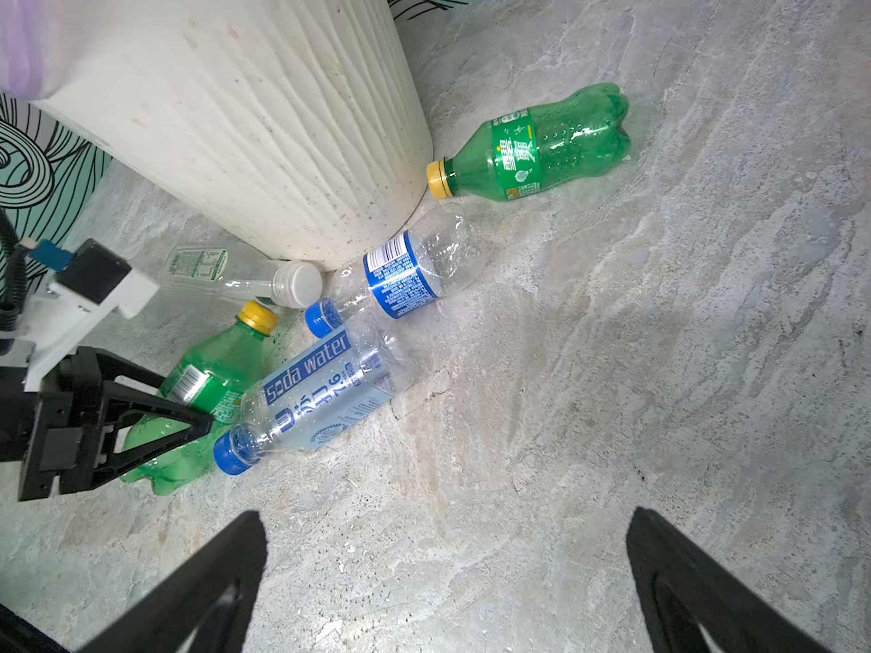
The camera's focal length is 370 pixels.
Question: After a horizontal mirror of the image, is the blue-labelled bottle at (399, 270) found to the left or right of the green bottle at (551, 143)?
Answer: right

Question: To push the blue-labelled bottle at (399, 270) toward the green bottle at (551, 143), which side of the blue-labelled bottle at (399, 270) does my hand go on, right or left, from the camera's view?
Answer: left

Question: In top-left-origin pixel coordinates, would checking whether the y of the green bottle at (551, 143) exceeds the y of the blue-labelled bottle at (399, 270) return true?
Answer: no

